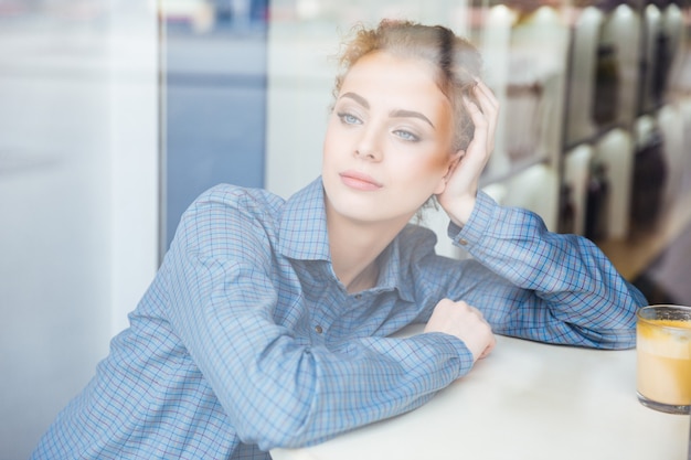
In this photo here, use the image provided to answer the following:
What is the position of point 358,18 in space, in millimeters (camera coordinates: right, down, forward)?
(23, -383, 1727)

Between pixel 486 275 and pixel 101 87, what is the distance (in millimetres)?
846

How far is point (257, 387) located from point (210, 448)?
28cm

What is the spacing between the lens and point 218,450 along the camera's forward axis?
1.20 metres

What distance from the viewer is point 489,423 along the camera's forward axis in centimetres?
104

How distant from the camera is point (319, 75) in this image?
1.83 meters

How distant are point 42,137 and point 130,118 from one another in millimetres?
238

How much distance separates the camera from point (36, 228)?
1658mm

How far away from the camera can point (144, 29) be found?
6.04 ft

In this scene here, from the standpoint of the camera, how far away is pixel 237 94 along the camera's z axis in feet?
6.26

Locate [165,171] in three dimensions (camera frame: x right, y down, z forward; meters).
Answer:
(-0.36, -0.12, 1.90)

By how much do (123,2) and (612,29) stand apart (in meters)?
0.91

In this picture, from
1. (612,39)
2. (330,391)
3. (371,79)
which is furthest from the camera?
(612,39)

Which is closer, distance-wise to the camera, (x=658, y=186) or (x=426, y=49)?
(x=426, y=49)

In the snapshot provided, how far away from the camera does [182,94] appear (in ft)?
6.18

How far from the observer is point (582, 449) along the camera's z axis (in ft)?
3.21

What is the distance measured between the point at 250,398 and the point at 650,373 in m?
0.47

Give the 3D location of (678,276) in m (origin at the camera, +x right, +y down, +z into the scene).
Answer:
(0.63, 0.09, 1.82)

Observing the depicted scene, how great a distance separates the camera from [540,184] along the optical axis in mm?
1996

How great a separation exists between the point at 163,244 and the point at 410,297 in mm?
722

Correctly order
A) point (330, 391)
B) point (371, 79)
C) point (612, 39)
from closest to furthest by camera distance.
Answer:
point (330, 391), point (371, 79), point (612, 39)

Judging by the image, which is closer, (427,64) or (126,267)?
(427,64)

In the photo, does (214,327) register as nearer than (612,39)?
Yes
